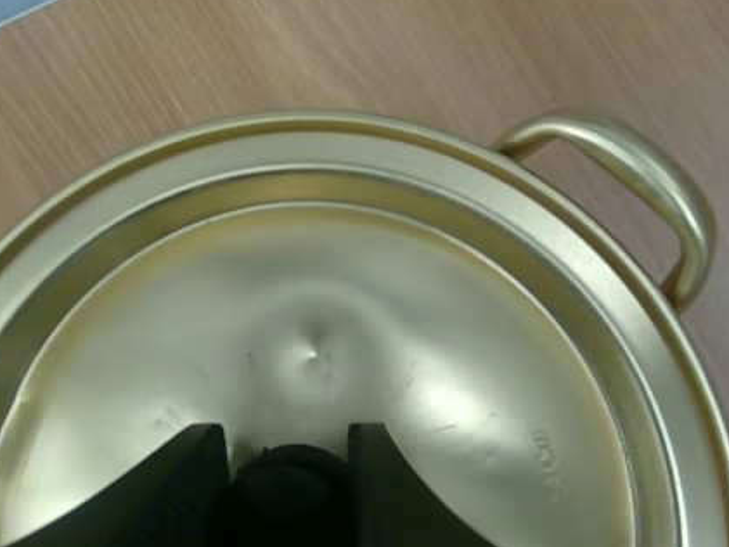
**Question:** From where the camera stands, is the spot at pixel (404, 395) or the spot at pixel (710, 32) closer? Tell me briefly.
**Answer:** Closer: the spot at pixel (404, 395)

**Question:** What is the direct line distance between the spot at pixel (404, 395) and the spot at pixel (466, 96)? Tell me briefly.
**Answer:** Just about 13.2cm.

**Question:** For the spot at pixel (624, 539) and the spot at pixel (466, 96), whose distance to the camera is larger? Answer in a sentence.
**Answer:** The spot at pixel (466, 96) is further.

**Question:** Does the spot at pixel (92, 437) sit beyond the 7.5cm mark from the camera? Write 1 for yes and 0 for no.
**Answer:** 1

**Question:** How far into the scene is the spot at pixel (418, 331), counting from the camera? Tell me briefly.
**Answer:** Roughly 14.3cm from the viewpoint.

